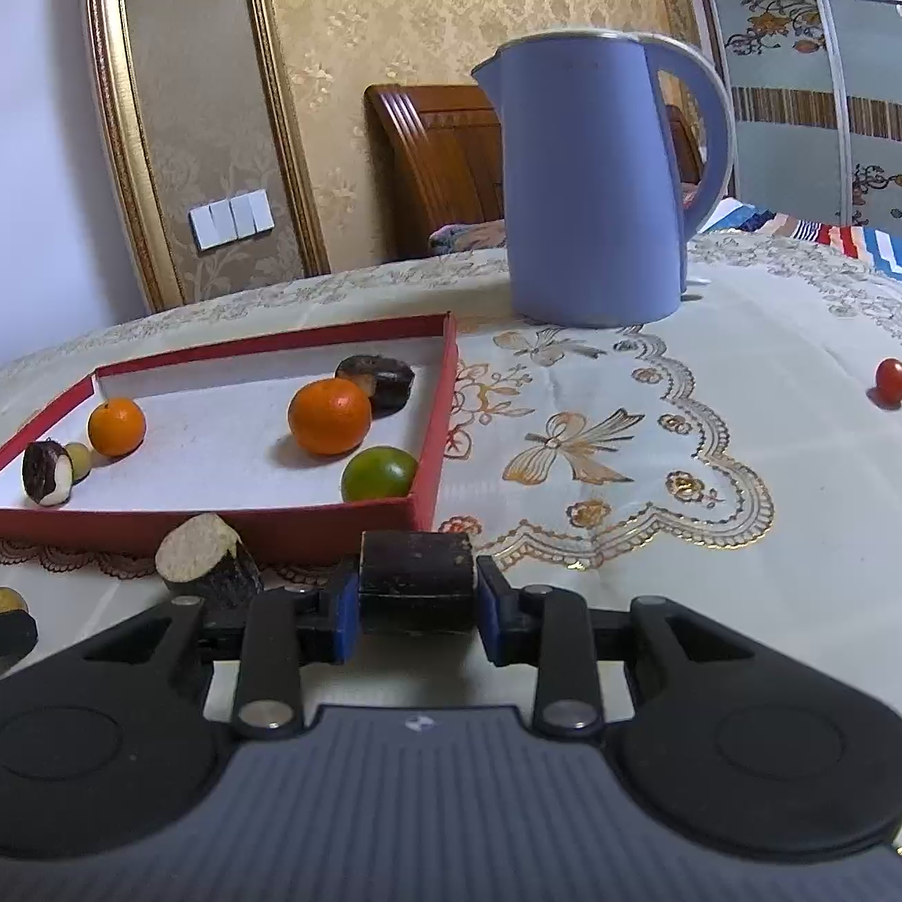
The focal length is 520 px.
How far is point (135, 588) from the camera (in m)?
0.203
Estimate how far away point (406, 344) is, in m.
0.337
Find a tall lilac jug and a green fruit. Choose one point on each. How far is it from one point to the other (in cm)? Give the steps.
Tall lilac jug: at (599, 230), depth ≈ 33.4 cm
Green fruit: at (380, 471), depth ≈ 19.9 cm
Offset in the image plane ≈ 21.8 cm
Depth offset = 33.4 − 19.9 = 13.5 cm
Straight-line distance = √(offset in the image plane² + depth offset²) = √(21.8² + 13.5²) = 25.6 cm
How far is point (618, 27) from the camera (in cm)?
154.4
